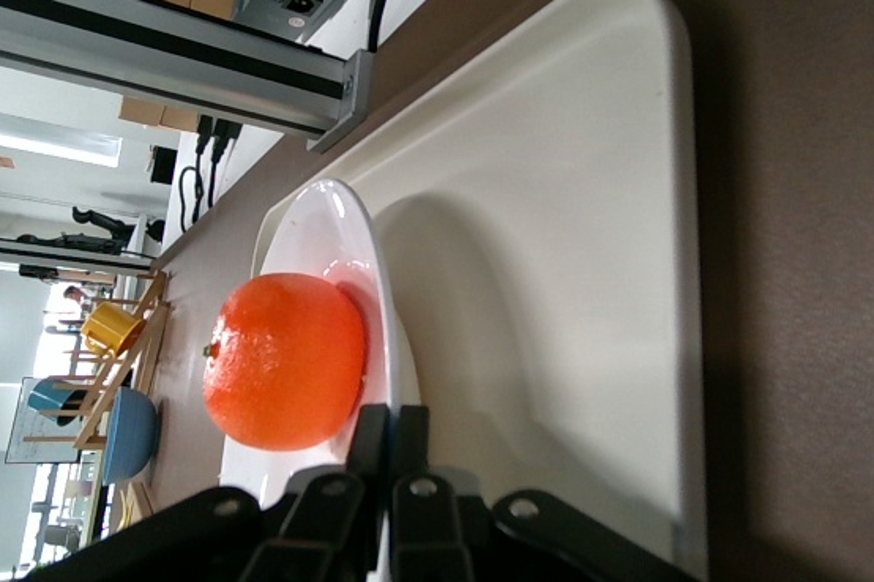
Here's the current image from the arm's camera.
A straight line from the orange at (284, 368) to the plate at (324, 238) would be 6.6 cm long.
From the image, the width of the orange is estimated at 6.1 cm.
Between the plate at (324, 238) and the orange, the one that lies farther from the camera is the plate.
